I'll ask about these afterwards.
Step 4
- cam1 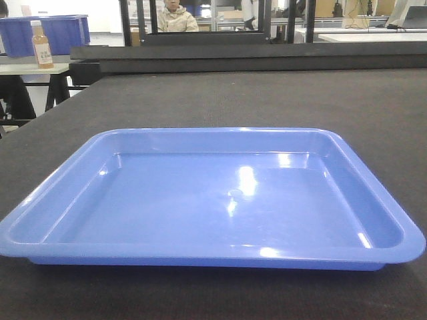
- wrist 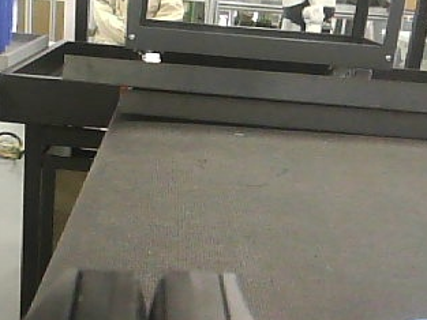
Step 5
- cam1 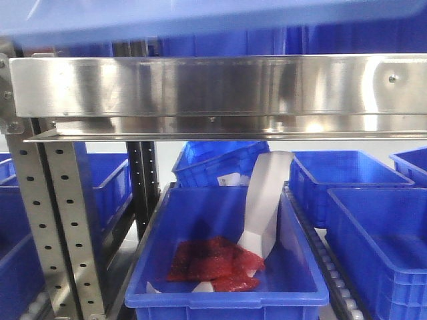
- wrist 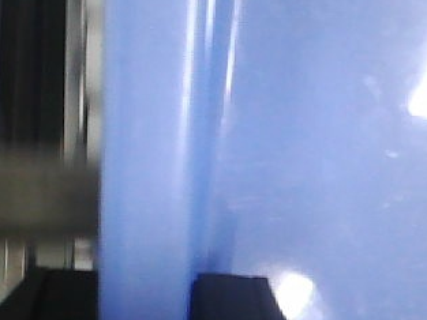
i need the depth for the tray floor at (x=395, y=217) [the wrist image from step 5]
14.2 cm or so.
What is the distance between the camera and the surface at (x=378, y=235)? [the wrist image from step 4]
Roughly 65.3 cm from the viewpoint.
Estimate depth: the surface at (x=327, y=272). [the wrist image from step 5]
Somewhere near 15.1 cm.
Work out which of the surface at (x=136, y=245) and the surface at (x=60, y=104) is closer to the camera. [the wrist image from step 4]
Looks like the surface at (x=136, y=245).
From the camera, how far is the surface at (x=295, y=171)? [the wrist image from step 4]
82.7 cm from the camera.
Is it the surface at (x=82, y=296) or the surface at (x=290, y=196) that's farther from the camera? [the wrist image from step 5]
That would be the surface at (x=290, y=196).
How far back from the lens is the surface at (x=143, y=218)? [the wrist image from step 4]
Maybe 63.4 cm.
